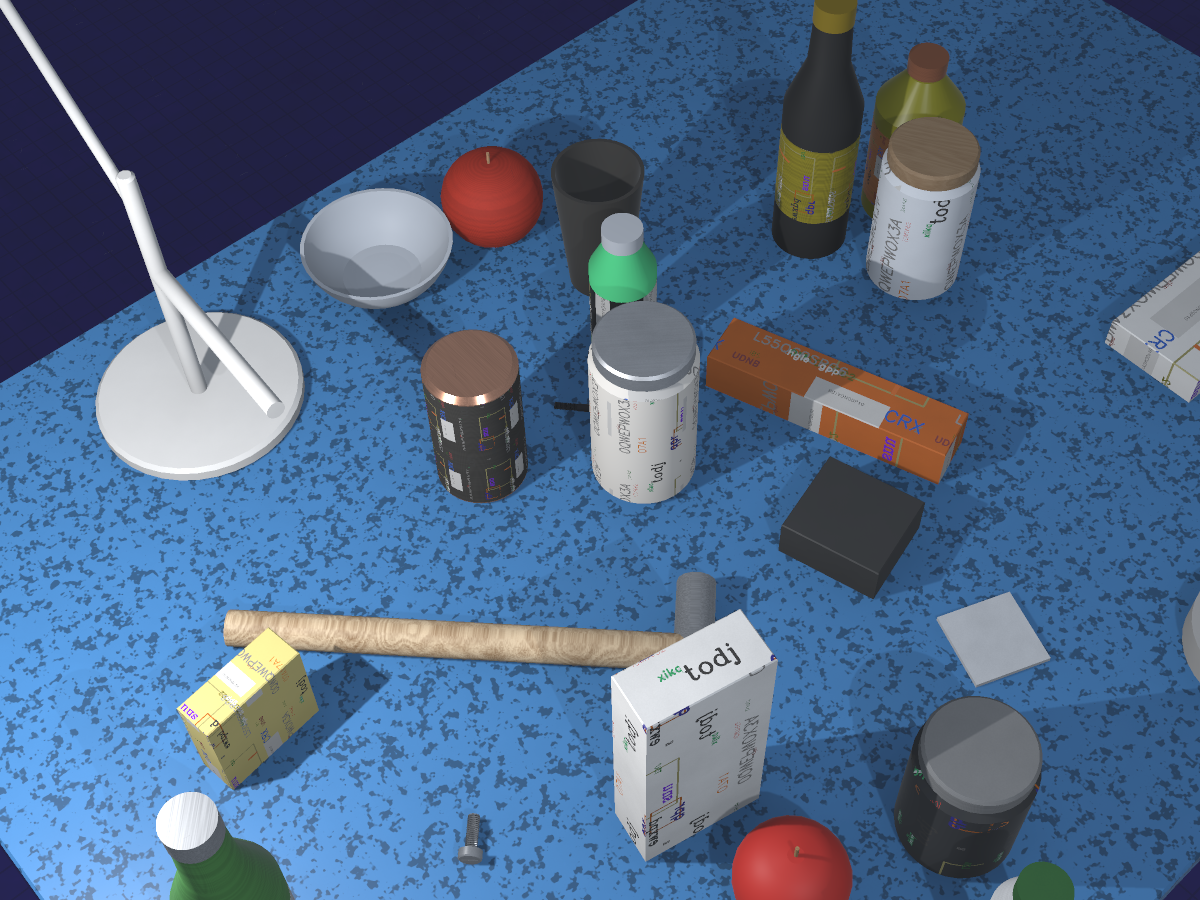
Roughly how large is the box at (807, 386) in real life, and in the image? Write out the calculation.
True size: about 19.2 cm
Edges: (713, 347), (956, 450)
Apparent size = sqrt((956 - 713)^2 + (450 - 347)^2) = 264 px
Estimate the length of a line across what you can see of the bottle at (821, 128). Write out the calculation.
True size: about 5.9 cm
Edges: (781, 124), (860, 132)
Apparent size = sqrt((860 - 781)^2 + (132 - 124)^2) = 79 px
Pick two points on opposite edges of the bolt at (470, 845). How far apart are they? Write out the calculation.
True size: about 3.1 cm
Edges: (470, 814), (470, 863)
Apparent size = 863 - 814 = 49 px
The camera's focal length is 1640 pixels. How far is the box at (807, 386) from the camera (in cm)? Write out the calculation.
Distance = focal length * true size / apparent size = 1640 * 19.2 / 264 = 119.3 cm
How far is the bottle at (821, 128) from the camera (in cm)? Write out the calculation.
Distance = focal length * true size / apparent size = 1640 * 5.9 / 79 = 122.5 cm
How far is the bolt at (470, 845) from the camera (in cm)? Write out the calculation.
Distance = focal length * true size / apparent size = 1640 * 3.1 / 49 = 103.8 cm
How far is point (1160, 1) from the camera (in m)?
2.754
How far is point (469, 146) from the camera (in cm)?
139.5
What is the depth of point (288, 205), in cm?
251.3
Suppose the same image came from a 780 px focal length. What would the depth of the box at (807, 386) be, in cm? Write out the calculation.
Distance = focal length * true size / apparent size = 780 * 19.2 / 264 = 56.7 cm
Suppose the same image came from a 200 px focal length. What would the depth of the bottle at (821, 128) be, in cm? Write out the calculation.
Distance = focal length * true size / apparent size = 200 * 5.9 / 79 = 14.9 cm
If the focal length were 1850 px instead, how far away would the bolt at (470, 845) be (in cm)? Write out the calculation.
Distance = focal length * true size / apparent size = 1850 * 3.1 / 49 = 117.0 cm
